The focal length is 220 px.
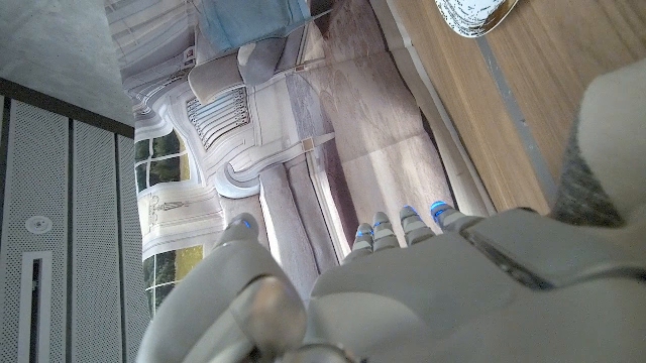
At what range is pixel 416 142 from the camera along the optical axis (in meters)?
0.40

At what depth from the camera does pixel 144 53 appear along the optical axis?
777 mm

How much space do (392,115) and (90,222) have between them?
1458mm

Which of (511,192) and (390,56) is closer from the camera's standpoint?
(511,192)

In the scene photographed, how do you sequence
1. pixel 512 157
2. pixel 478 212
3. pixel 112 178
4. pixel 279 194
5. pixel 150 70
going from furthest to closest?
pixel 112 178 → pixel 150 70 → pixel 279 194 → pixel 478 212 → pixel 512 157

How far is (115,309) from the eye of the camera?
1073 mm

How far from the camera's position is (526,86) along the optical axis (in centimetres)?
21.2

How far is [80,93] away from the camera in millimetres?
1114

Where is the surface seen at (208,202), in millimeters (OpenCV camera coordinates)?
(-331, 25, 641)

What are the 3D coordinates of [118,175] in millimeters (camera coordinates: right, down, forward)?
(-1165, -87, 1268)

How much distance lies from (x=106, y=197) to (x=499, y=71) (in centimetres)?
164.3

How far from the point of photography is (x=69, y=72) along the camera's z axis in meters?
1.00

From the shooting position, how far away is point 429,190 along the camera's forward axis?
384 millimetres

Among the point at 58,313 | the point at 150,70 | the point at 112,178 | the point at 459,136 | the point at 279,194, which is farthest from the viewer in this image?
the point at 112,178

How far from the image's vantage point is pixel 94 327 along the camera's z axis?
0.99 metres

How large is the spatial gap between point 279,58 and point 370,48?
22.4 centimetres

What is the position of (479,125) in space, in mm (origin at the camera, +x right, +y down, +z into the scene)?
(224, -89, 321)

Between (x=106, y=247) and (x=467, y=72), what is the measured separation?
61.83 inches

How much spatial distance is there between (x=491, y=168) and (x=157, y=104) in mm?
841

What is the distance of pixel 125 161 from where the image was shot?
1.32 meters

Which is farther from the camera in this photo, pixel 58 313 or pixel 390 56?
pixel 58 313

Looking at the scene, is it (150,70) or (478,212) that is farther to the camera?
(150,70)

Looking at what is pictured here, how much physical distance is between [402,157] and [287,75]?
0.32 metres
